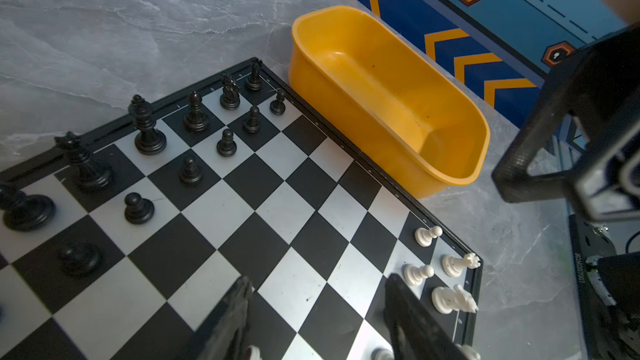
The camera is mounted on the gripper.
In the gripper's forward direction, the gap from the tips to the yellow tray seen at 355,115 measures 16.8 centimetres.
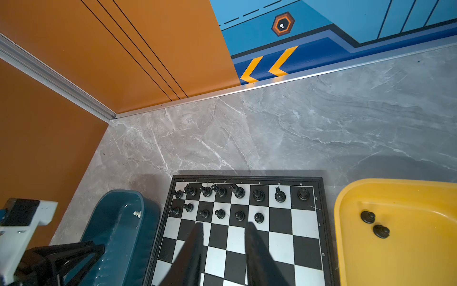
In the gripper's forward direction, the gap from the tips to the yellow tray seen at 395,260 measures 5.3 centimetres.
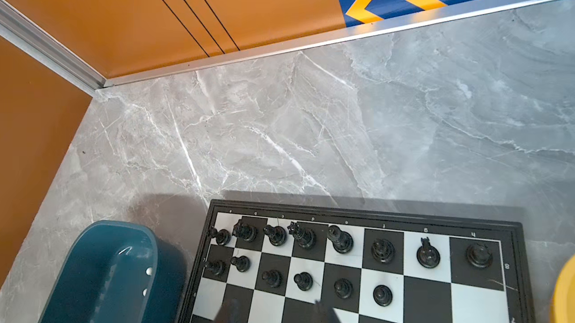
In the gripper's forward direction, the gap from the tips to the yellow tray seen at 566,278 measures 6.4 centimetres.
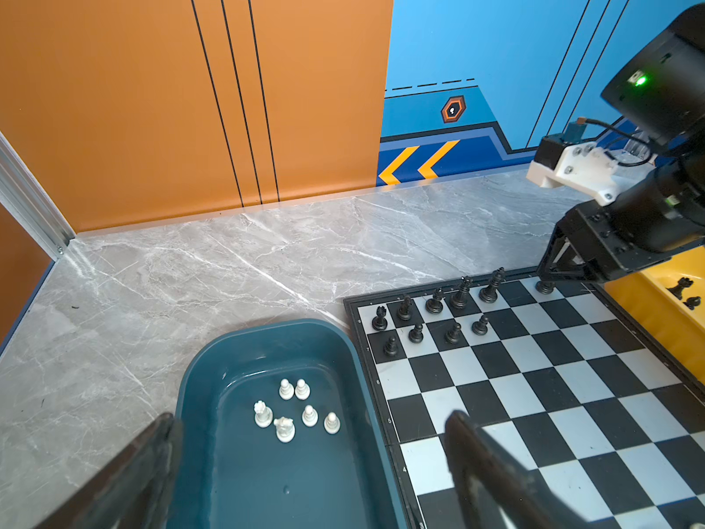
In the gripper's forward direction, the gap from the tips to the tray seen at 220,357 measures 16.9 centimetres.
